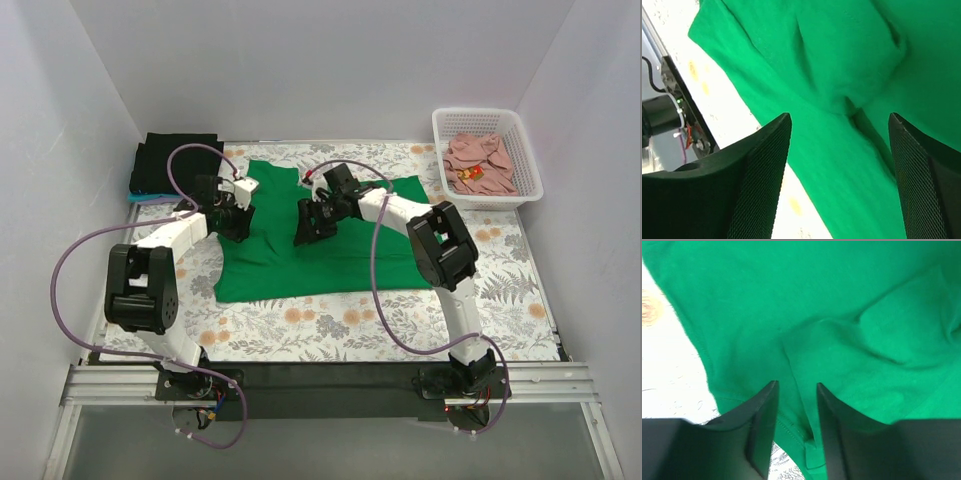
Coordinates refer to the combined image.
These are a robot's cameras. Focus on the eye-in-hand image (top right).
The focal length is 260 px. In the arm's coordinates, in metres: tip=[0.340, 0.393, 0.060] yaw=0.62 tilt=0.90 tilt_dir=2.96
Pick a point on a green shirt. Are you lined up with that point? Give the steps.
Green shirt: pixel (841, 48)
Where the gripper would land if it went straight down: (878, 101)
Gap right in the image ≈ -0.028 m
Gap up in the image ≈ 0.033 m
Image right, in the arm's axes = (cos(yaw), sin(yaw)) = (cos(0.62), sin(0.62)) = (0.814, 0.581)
Image up, in the arm's axes = (-sin(yaw), cos(yaw)) = (-0.581, 0.814)
Move = gap right · image right + gap up · image up = -0.028 · (0.814, 0.581) + 0.033 · (-0.581, 0.814) = (-0.042, 0.011) m
Target = tip + move = (0.340, 0.393) + (-0.042, 0.011) = (0.298, 0.404) m
Length of the move = √((-0.042)² + 0.011²) = 0.043 m
Lined up (within 0.02 m)? 0.043 ≥ 0.02, so no
